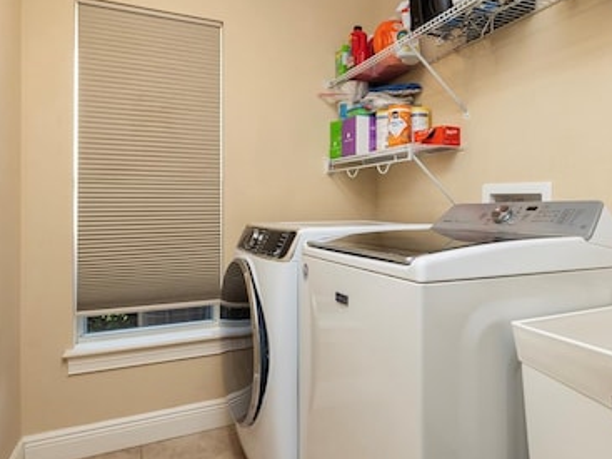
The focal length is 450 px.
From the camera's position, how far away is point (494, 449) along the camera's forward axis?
1.02m

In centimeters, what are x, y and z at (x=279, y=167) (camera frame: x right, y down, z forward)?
(-14, -36, 261)

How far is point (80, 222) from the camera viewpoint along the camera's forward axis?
7.55 ft

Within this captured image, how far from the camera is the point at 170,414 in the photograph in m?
2.45

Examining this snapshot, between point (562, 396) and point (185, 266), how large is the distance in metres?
1.96

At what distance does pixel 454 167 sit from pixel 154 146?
149cm

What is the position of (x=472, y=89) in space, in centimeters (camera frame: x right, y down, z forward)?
(75, -62, 191)

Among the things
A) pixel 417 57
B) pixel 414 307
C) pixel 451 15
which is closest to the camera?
pixel 414 307

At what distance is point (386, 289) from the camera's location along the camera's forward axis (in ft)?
3.40

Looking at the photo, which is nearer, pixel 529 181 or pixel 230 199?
pixel 529 181

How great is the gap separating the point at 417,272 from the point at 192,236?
5.67ft

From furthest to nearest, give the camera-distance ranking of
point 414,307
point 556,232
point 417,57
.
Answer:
point 417,57
point 556,232
point 414,307

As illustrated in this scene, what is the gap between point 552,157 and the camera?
4.99 ft

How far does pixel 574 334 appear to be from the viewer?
96 centimetres

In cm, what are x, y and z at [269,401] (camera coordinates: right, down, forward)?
(-12, 61, 170)

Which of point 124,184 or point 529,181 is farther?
point 124,184

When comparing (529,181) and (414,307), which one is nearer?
(414,307)

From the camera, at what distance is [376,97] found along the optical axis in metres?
2.35

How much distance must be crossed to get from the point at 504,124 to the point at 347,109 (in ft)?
3.18

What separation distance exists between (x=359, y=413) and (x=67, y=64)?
2058 millimetres

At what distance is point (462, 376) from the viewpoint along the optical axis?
974mm

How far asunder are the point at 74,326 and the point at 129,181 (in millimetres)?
723

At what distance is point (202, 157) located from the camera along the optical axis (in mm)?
2462
